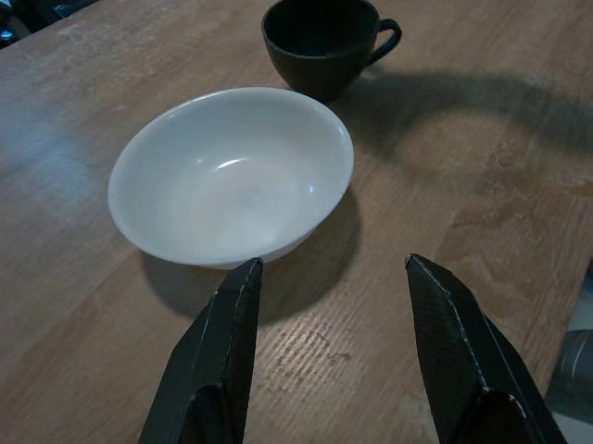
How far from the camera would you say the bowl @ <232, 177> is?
Approx. 0.285m
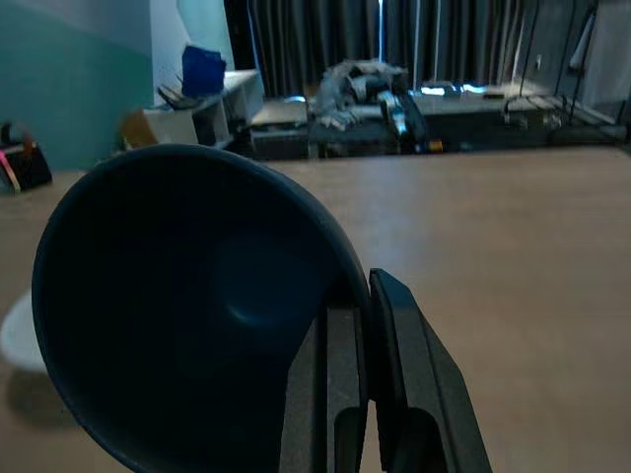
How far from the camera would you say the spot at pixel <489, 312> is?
Approx. 0.323m
